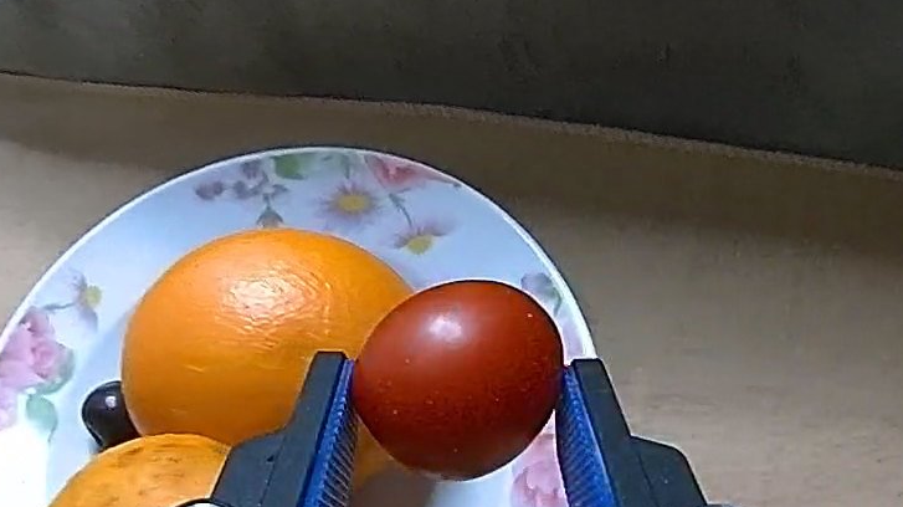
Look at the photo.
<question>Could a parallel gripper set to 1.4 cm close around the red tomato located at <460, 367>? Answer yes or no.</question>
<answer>No.</answer>
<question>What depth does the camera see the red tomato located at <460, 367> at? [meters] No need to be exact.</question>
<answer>~0.11 m.</answer>
